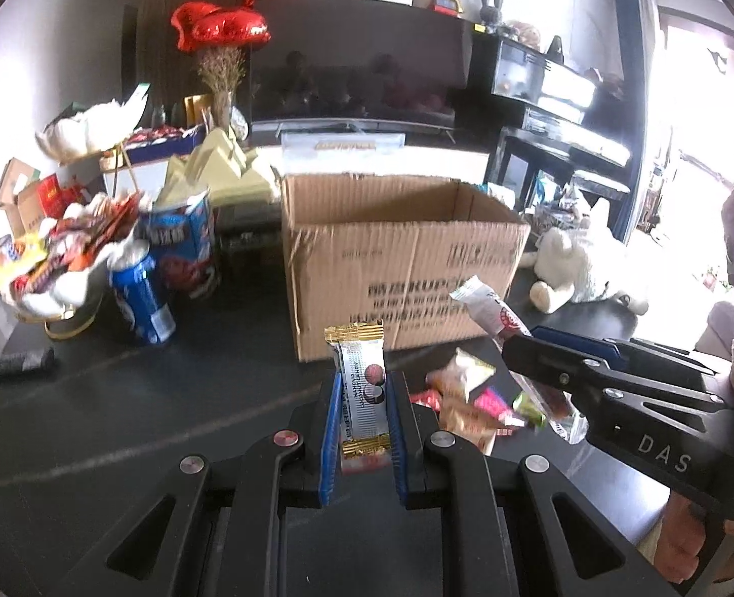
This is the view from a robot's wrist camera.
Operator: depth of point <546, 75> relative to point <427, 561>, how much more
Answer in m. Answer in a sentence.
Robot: It's 1.119 m deeper.
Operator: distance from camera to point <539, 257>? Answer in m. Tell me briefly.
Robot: Close to 0.482 m.
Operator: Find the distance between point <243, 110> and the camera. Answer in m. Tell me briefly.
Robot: Depth: 1.261 m.
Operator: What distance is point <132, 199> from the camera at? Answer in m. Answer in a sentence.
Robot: I'd say 0.311 m.
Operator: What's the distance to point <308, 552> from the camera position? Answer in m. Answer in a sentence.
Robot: It's 0.175 m away.
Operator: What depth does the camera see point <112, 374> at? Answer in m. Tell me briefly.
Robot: Looks like 0.265 m.
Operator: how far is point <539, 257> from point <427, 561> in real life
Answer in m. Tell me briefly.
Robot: Close to 0.485 m.
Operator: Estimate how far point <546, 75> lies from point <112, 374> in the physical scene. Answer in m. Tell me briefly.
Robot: Straight line: 2.262 m.
